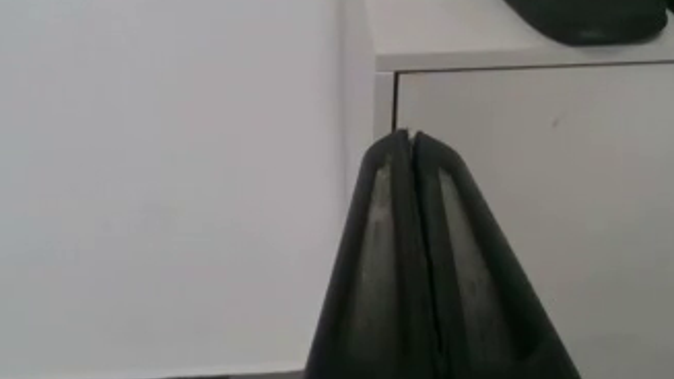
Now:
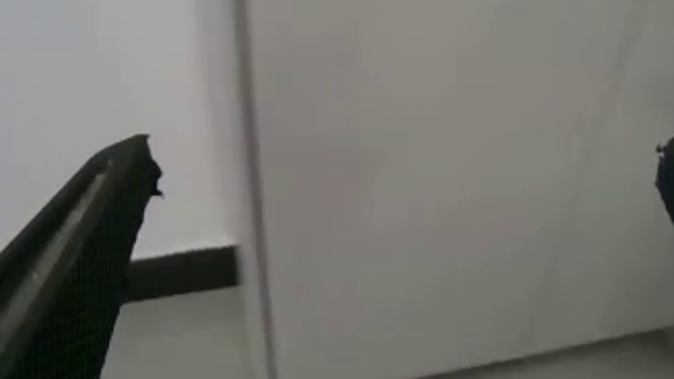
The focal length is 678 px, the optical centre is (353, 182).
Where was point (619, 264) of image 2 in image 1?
out of view
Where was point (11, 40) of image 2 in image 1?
[196, 227]
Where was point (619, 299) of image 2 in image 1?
out of view
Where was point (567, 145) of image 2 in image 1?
out of view
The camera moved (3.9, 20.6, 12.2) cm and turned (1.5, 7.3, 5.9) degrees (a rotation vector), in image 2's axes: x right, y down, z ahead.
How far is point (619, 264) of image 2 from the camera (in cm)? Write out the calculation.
In image 1: out of view, so can't triangulate
Estimated depth ~ 56.3 cm
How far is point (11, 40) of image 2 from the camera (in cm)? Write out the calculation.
In image 1: (196, 227)
Lens distortion: small
Without the rotation = (196, 227) rotated by (-1.5, -7.3, -5.9) degrees = (108, 268)
Parallax in y = 268 - 40 = 228 px
Pixels from centre = 268 - 182 = 86 px
Depth = (focal length * move down - pixels from centre * move ahead) / parallax = (678 * 20.6 - 86 * 12.2) / 228 = (13966.8 - 1049.2) / 228 = 12917.6 / 228 = 56.7 cm
